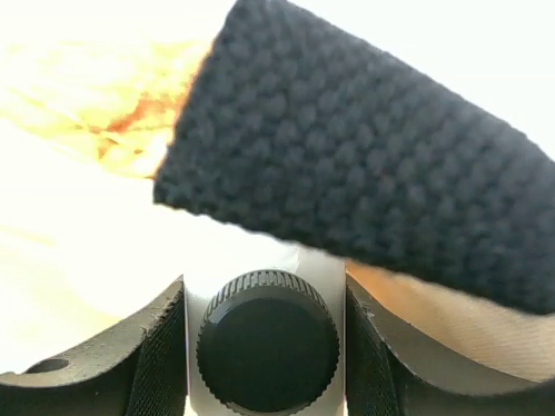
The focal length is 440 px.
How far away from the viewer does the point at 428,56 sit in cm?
32.0

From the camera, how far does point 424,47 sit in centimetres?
32.0

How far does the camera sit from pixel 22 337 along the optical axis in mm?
298

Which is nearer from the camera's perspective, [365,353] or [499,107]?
[365,353]

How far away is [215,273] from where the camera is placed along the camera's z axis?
0.118 metres

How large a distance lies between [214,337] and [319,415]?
0.045m

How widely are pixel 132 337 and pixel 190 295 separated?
0.106ft

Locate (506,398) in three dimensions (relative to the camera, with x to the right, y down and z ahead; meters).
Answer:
(0.022, 0.018, 0.040)

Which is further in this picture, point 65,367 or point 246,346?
point 246,346

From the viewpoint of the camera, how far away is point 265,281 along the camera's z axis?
4.01 inches

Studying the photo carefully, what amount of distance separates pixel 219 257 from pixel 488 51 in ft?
0.993

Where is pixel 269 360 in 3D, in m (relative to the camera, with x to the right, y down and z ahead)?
(-0.002, 0.036, 0.099)

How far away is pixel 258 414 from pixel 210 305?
1.16 inches

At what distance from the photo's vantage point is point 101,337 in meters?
0.088

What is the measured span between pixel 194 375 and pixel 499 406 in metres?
0.094

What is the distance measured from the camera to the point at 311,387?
3.94 inches

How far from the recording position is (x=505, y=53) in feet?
1.070

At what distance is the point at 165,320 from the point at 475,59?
0.317 metres

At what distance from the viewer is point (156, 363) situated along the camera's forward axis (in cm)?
8.3

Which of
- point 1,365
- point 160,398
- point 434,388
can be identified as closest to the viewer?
point 434,388

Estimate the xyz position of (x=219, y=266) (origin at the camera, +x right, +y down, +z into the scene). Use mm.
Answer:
(-16, 16, 118)

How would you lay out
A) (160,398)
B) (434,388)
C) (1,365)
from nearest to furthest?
(434,388)
(160,398)
(1,365)

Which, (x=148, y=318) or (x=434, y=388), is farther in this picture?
(x=148, y=318)
